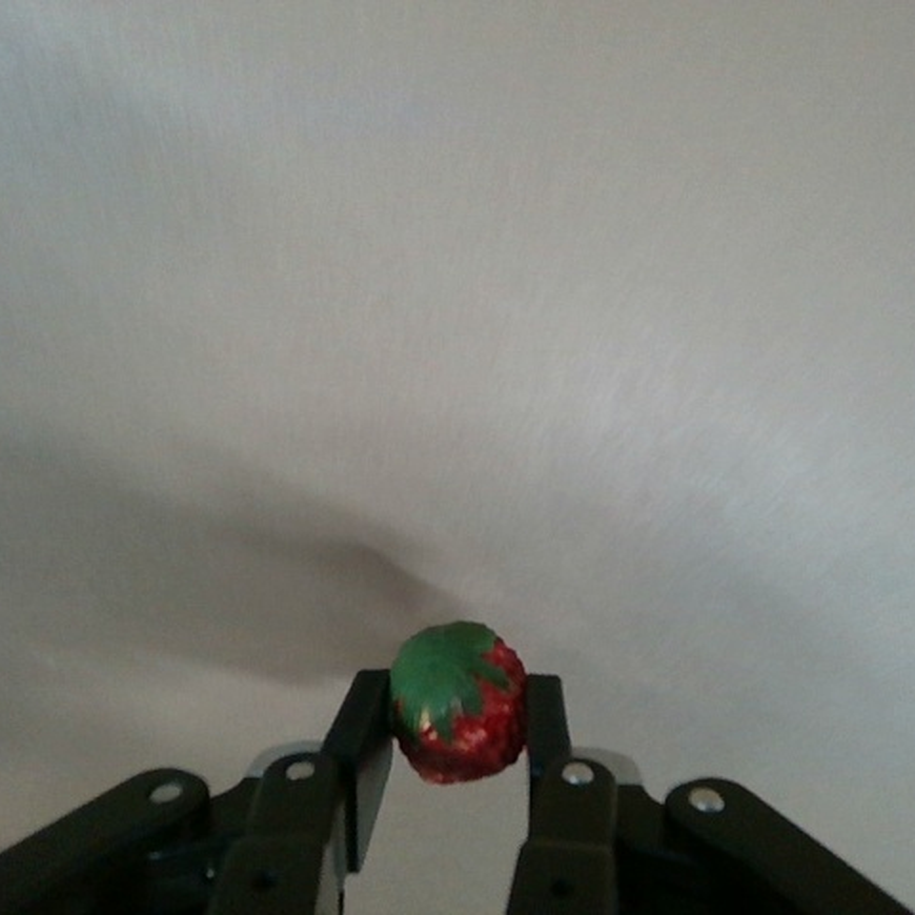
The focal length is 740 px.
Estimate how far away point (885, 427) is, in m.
0.199
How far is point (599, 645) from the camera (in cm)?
19.3
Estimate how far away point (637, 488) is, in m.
0.186
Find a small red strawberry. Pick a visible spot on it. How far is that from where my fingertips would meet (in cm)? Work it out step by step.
Where the fingertips would meet: pixel (457, 745), depth ≈ 16.4 cm
Small red strawberry: pixel (458, 706), depth ≈ 13.6 cm
Forward = object depth - fingertip depth = 13.6 - 16.4 = -2.8 cm
Right of the fingertips ≈ 0.2 cm
Down from the fingertips ≈ -1.8 cm
Straight-line distance = sqrt(forward^2 + right^2 + down^2) = sqrt((-2.8)^2 + 0.2^2 + (-1.8)^2) = 3.3 cm
